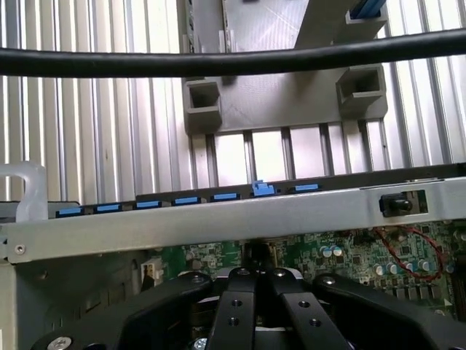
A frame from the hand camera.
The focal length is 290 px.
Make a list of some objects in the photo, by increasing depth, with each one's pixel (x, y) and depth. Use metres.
- blue plastic clip: [226, 196]; 0.143 m
- blue plastic clip: [313, 187]; 0.143 m
- blue plastic clip: [194, 200]; 0.144 m
- blue plastic clip: [155, 203]; 0.145 m
- blue plastic clip: [113, 207]; 0.146 m
- blue plastic clip: [76, 210]; 0.146 m
- blue plastic clip: [260, 188]; 0.156 m
- red wire: [434, 245]; 0.258 m
- gray plastic bracket: [202, 110]; 0.260 m
- green circuit board: [360, 255]; 0.262 m
- gray plastic bracket: [350, 30]; 0.266 m
- gray plastic bracket: [358, 87]; 0.282 m

